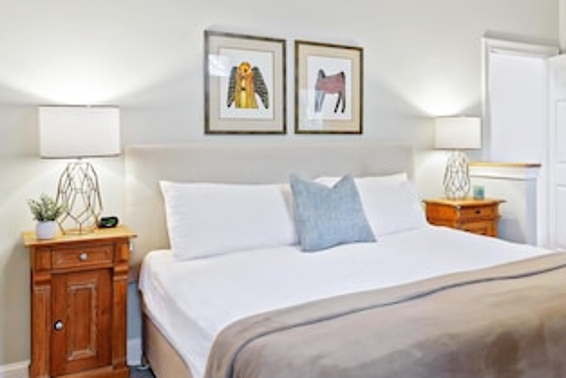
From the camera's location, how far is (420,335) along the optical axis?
5.79ft

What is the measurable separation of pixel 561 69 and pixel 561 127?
0.54 meters

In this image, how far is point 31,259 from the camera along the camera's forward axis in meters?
2.98

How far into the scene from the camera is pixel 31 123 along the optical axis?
3.28 meters

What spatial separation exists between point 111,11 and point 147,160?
0.87 meters

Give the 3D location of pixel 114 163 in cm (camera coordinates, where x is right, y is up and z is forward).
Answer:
(-93, 16, 348)

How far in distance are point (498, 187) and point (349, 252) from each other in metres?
1.96

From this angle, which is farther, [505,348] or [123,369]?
[123,369]

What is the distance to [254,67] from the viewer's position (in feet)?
12.2

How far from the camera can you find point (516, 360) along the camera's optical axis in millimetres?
1840

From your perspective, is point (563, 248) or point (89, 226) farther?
point (563, 248)

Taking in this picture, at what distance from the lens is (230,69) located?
3.67 m

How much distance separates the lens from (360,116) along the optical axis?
13.4 feet

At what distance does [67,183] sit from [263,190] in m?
1.04

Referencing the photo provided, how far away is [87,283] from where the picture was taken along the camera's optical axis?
308 cm

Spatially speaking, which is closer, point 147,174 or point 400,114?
point 147,174

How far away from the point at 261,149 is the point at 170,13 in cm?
99

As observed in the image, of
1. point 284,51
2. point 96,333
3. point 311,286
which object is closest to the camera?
point 311,286

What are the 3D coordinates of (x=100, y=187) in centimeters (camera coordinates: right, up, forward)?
(-99, 3, 345)

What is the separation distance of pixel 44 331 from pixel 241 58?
1861mm

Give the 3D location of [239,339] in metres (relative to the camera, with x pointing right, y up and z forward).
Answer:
(-0.12, -0.46, 1.86)

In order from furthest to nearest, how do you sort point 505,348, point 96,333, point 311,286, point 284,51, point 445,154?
1. point 445,154
2. point 284,51
3. point 96,333
4. point 311,286
5. point 505,348

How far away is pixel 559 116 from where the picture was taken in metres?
4.72
